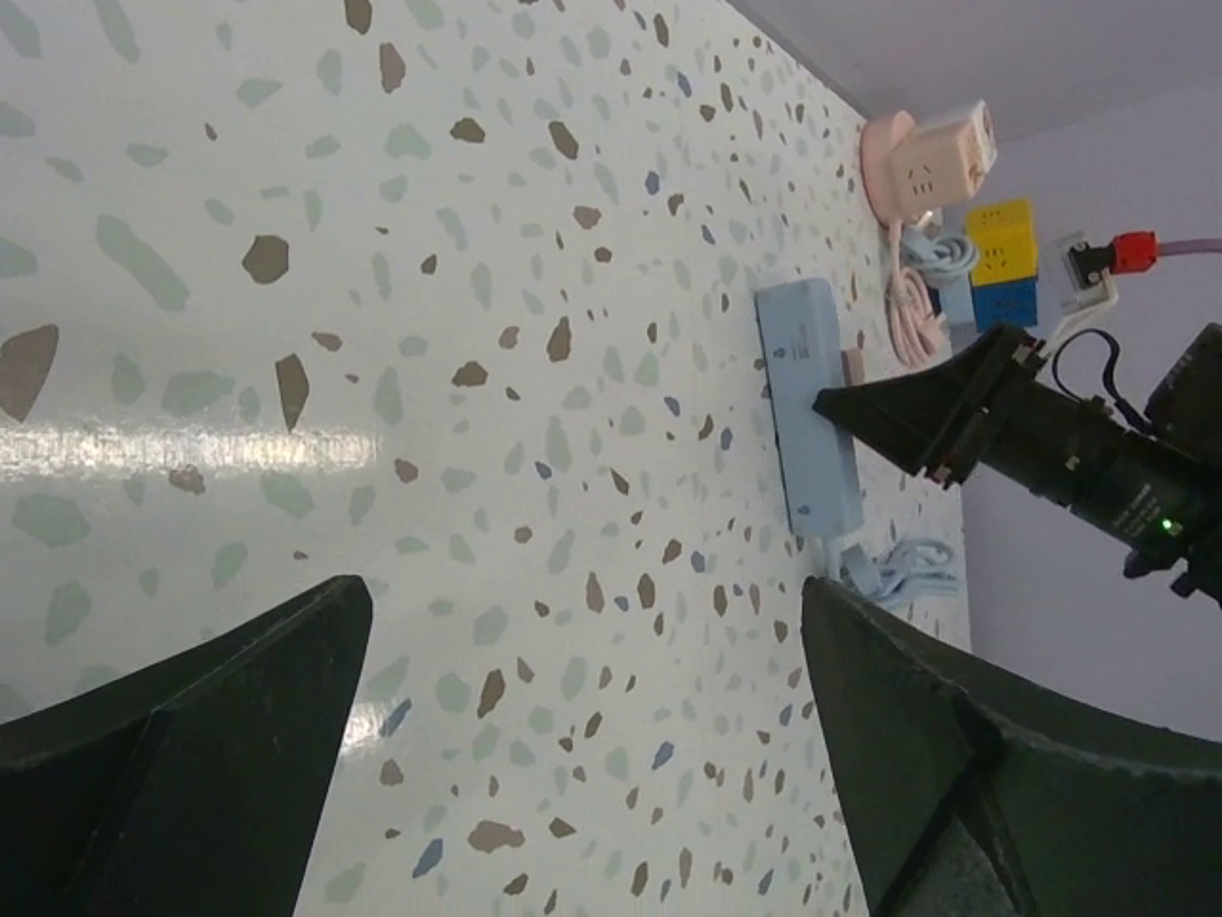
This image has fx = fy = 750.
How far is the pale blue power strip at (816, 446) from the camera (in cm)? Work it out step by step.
True span: about 17.3 cm
Edge pixels: (792, 284), (831, 537)
Span in pixels = sqrt((831 - 792)^2 + (537 - 284)^2) = 256 px
Distance from the camera = focal length * true span / span in pixels = 750 * 17.3 / 256 = 50.7 cm
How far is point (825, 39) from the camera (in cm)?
59.0
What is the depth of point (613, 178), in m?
0.396
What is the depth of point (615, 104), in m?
0.401
